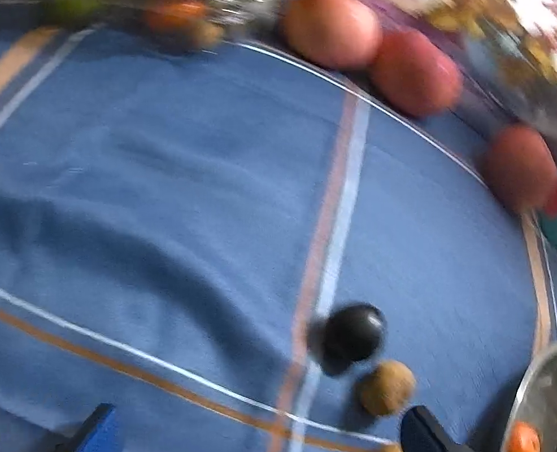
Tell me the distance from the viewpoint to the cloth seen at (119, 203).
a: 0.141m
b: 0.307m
a: 0.141m
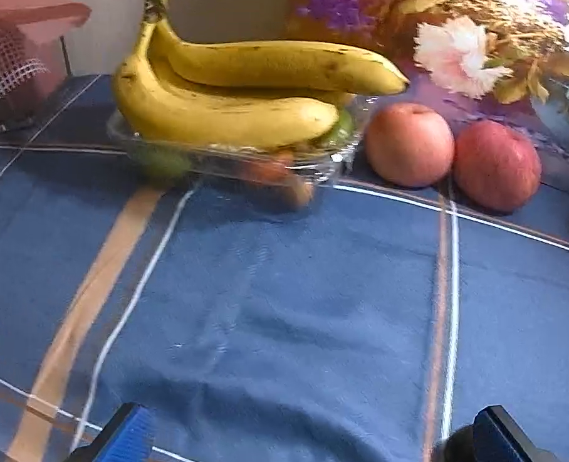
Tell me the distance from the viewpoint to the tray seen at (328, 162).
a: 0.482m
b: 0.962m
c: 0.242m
c: 0.242m
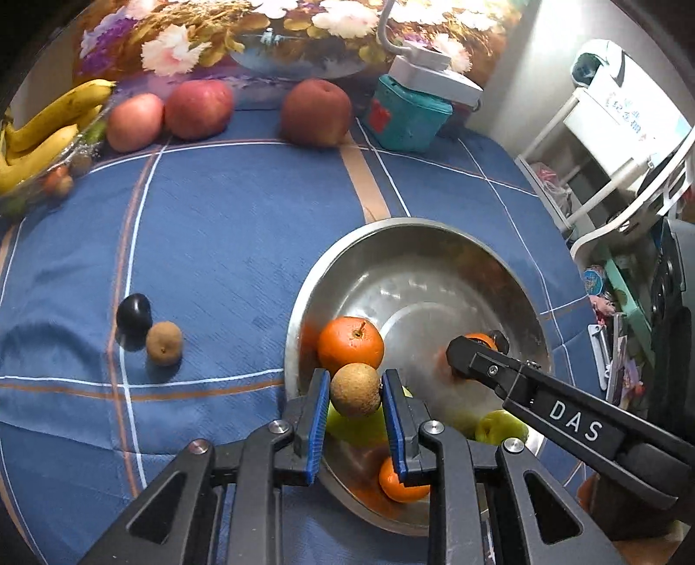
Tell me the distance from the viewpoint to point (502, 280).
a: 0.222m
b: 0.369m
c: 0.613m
a: 0.222m
